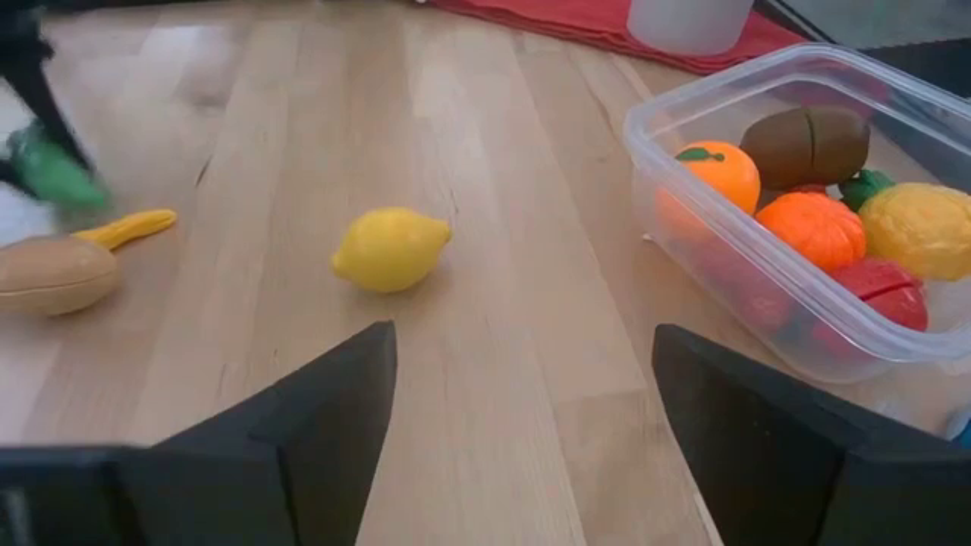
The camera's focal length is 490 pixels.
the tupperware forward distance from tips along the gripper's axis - 8.2 cm.
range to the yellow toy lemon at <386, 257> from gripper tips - 14.8 cm.
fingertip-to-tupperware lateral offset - 13.1 cm right.
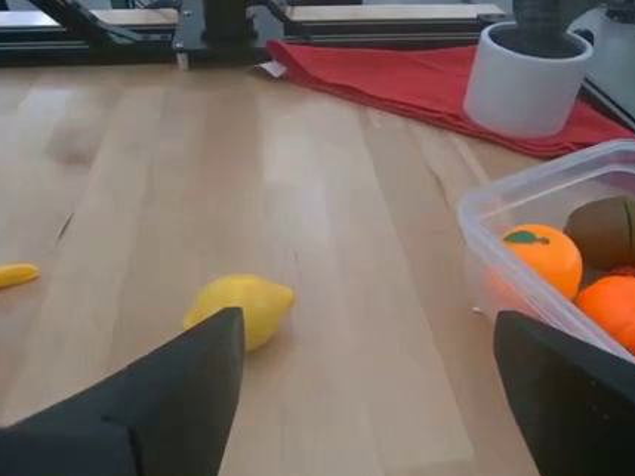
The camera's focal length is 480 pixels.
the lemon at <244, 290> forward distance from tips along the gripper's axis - 14.1 cm.
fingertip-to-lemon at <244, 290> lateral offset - 5.4 cm left.
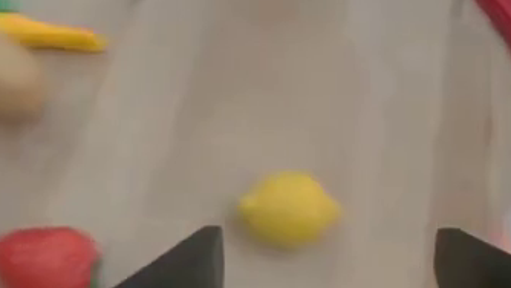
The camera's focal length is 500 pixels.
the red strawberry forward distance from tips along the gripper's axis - 9.0 cm.
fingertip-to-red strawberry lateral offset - 10.8 cm left.
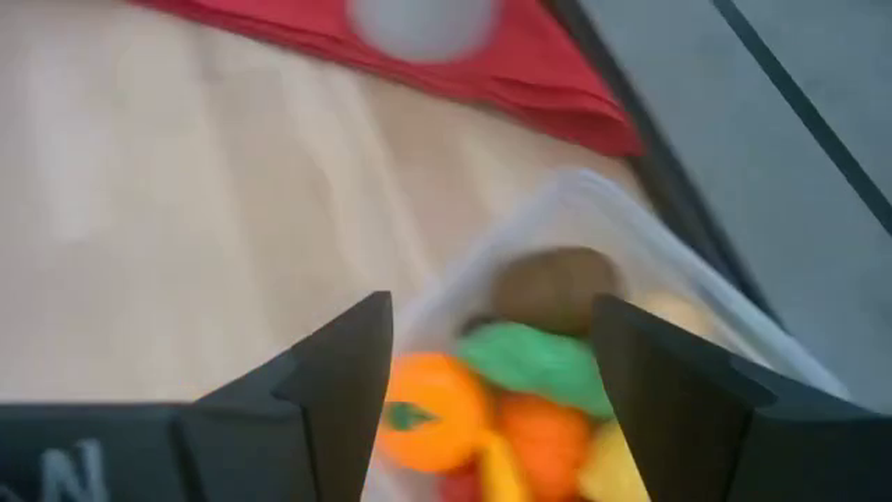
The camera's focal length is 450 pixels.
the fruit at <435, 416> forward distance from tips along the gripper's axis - 5.7 cm.
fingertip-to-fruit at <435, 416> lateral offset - 1.5 cm left.
